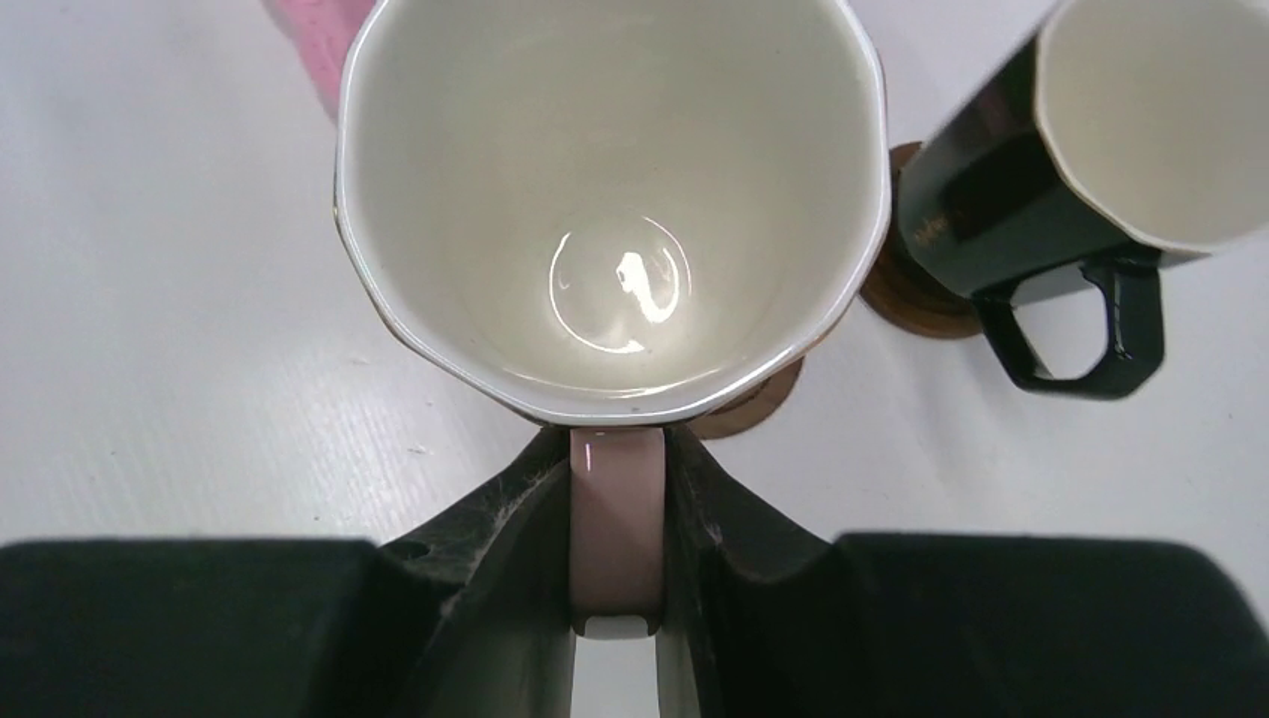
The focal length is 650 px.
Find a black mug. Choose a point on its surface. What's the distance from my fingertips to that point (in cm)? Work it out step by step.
Where the fingertips would meet: at (618, 435), depth ≈ 14.9 cm
Black mug: at (1085, 180), depth ≈ 16.5 cm
Ahead = object depth - fingertip depth = 16.5 - 14.9 = 1.6 cm
Right of the fingertips ≈ 12.0 cm
Down from the fingertips ≈ -6.4 cm
Straight-line distance = √(ahead² + right² + down²) = √(1.6² + 12.0² + (-6.4)²) = 13.7 cm
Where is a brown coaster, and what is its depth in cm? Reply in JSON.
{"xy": [901, 292], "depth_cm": 27.4}
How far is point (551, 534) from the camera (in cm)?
9.6
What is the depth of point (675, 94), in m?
0.116
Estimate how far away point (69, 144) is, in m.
0.263
